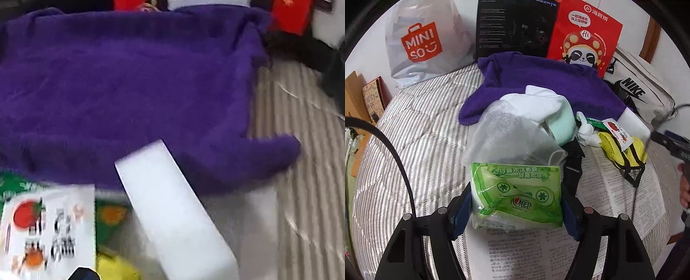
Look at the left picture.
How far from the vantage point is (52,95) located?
12.13 inches

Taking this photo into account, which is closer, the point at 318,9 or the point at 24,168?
the point at 24,168

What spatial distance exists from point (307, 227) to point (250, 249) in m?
0.043

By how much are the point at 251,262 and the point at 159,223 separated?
70 millimetres

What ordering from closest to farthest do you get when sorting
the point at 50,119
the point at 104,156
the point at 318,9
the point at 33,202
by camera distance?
the point at 33,202
the point at 104,156
the point at 50,119
the point at 318,9

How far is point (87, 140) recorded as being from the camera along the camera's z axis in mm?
210

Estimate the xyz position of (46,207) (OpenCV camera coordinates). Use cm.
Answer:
(-7.6, 3.8, 18.3)

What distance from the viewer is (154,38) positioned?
1.175ft

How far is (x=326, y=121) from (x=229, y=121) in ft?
0.354

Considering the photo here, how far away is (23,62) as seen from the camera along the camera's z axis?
36.3 centimetres

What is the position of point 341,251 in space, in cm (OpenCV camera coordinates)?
(10.5, 7.0, 17.7)

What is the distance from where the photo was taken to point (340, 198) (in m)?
0.205

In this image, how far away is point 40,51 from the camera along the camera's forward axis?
1.239 ft

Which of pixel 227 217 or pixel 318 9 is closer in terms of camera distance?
pixel 227 217

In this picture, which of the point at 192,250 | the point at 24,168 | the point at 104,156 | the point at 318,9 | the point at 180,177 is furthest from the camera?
the point at 318,9

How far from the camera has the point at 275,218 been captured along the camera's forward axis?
0.196m

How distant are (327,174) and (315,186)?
0.058ft

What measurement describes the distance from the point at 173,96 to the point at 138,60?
76mm

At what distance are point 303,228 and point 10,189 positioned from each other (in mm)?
205

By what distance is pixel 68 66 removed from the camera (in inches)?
13.52

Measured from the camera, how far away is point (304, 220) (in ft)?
0.647

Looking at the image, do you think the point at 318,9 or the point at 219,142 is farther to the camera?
the point at 318,9

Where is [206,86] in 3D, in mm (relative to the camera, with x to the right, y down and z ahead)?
(30, -49, 296)
